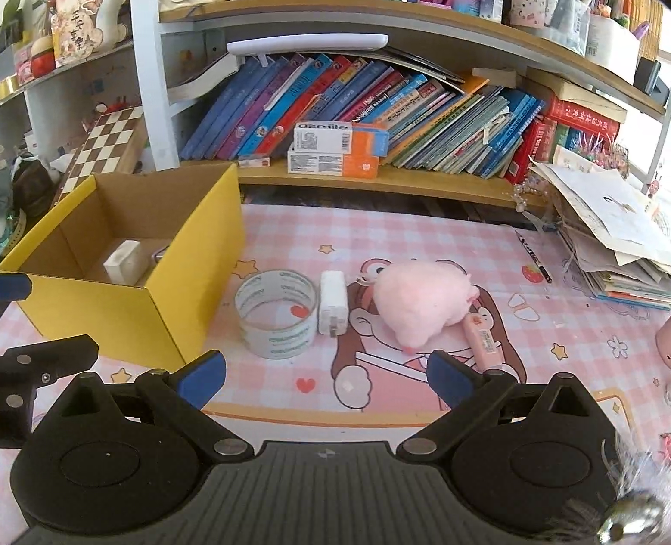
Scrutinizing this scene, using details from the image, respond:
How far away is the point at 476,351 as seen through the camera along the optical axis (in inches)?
11.94

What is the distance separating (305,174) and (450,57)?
41.8cm

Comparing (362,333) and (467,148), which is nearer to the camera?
(362,333)

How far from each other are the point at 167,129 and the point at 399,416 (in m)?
0.514

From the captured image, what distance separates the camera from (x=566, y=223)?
417 mm

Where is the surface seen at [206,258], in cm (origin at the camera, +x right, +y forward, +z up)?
(-12.9, 30.5, 1.5)

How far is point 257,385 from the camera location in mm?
280

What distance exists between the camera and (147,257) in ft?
1.322

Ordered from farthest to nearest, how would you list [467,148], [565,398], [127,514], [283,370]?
[467,148], [283,370], [565,398], [127,514]

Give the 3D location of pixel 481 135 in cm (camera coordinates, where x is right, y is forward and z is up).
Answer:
(26.6, 50.3, 24.8)

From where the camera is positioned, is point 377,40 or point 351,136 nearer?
point 377,40

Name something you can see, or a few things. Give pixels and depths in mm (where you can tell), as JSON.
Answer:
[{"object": "pink plush", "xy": [421, 302], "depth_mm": 282}, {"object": "white charger", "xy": [333, 302], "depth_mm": 305}, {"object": "white block", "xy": [123, 259], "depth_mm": 338}, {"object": "pink marker", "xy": [482, 339], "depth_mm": 307}, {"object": "clear tape roll", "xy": [276, 313]}, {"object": "yellow cardboard box", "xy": [120, 308], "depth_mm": 215}]

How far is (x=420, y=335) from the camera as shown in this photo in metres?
0.295

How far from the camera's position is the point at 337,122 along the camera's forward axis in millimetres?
492

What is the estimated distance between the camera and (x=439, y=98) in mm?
474

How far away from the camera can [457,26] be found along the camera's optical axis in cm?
36.7

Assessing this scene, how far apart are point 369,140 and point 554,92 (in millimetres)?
392

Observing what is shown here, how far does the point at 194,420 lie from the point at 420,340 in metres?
0.262
